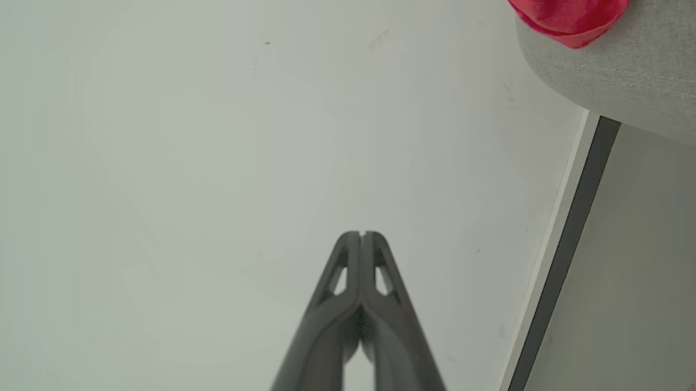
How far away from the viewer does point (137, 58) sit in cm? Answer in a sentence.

The depth is 60.8 centimeters.

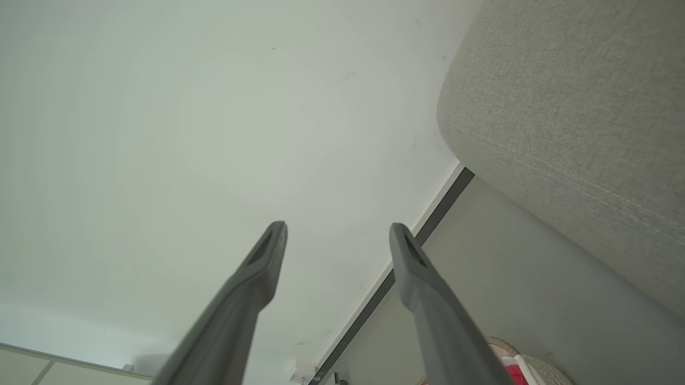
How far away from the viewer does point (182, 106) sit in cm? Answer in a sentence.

The depth is 57.1 centimeters.

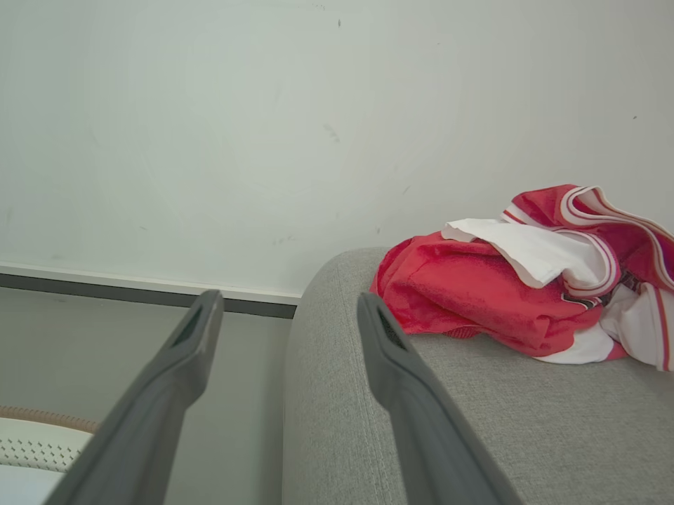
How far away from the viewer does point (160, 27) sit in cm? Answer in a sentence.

The depth is 52.3 centimeters.

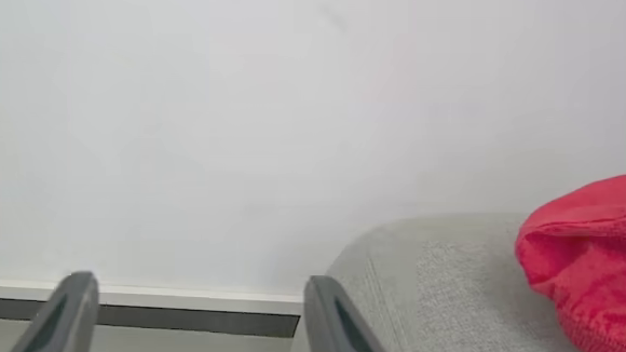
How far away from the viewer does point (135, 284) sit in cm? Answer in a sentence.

The depth is 70.3 centimeters.

